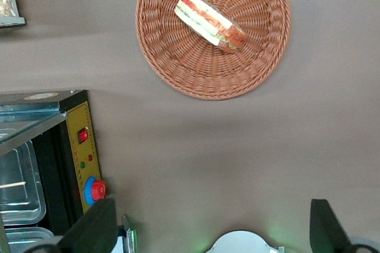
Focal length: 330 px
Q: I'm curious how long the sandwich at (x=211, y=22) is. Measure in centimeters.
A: Best guess, 14.7 centimeters.
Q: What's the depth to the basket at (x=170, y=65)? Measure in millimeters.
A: Its depth is about 669 millimeters.
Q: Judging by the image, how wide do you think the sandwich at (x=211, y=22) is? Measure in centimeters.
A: 5.0 centimeters, roughly.
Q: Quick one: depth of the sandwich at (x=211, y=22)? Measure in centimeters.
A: About 56.9 centimeters.
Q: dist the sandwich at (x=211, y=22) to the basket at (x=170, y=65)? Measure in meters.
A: Looks like 0.150 meters.
